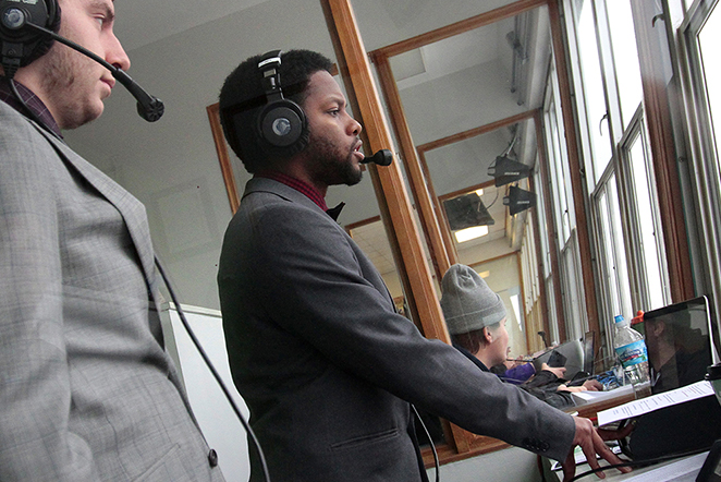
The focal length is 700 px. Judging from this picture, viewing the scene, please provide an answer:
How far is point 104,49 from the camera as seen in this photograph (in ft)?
2.61

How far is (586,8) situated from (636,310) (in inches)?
54.6

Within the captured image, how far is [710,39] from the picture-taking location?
200 centimetres

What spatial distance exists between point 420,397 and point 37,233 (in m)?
0.63

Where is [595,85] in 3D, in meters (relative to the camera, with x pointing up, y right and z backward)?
(0.74, 1.13, -3.32)

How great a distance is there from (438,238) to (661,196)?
0.81m

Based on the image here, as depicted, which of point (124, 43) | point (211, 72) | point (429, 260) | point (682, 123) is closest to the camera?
point (124, 43)

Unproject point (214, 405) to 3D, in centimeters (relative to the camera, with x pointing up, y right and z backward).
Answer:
(-21, -19, -91)

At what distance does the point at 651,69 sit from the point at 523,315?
0.95m

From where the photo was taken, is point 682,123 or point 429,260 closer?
point 429,260

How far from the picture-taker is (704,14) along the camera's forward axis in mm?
1979

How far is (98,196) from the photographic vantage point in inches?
27.3

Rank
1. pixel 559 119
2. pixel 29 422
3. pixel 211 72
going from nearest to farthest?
1. pixel 29 422
2. pixel 211 72
3. pixel 559 119

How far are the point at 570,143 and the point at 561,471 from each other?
1868 millimetres

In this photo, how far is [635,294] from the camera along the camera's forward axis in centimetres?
287

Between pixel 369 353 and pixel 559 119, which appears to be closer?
pixel 369 353

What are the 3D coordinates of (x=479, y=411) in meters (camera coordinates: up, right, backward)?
(-0.26, 0.18, -1.06)

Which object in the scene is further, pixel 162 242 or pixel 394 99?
pixel 394 99

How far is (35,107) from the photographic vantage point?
70 cm

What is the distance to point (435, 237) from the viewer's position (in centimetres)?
187

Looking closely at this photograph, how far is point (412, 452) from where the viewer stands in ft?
3.72

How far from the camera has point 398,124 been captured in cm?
188

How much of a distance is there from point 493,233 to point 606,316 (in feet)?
4.18
